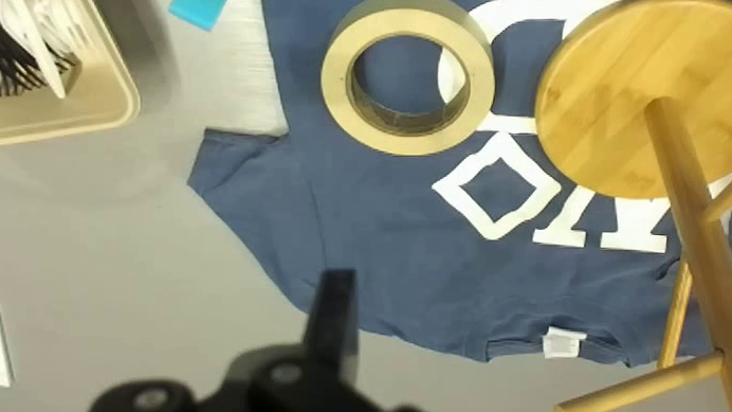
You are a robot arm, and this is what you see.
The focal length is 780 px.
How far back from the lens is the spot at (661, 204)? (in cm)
Somewhere near 57.4 centimeters.
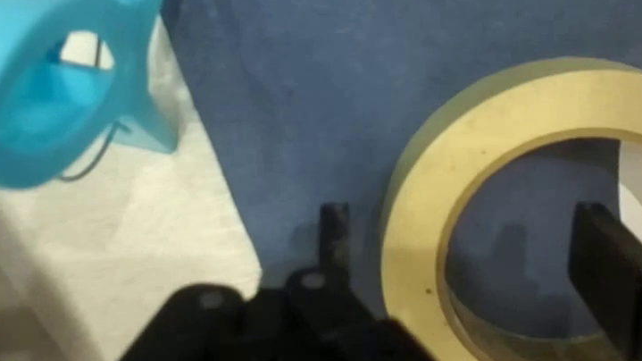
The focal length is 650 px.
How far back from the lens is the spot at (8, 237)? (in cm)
Somewhere near 22.4 centimeters.
